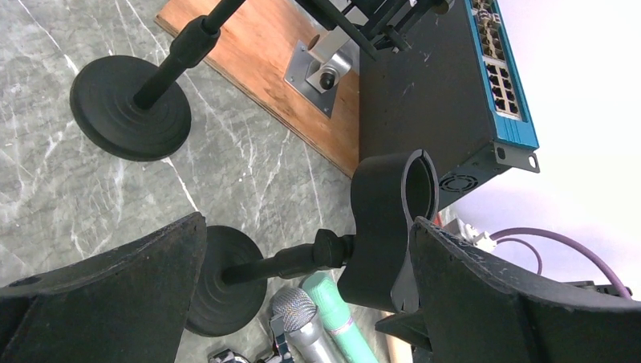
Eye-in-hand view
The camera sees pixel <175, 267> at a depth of 116 millimeters.
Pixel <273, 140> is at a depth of 474 millimeters.
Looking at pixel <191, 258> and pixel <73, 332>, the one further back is pixel <191, 258>.
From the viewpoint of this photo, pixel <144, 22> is 386 millimeters away.
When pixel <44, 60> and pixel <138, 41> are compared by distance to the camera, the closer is pixel <44, 60>.
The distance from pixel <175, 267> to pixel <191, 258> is 14 millimeters.
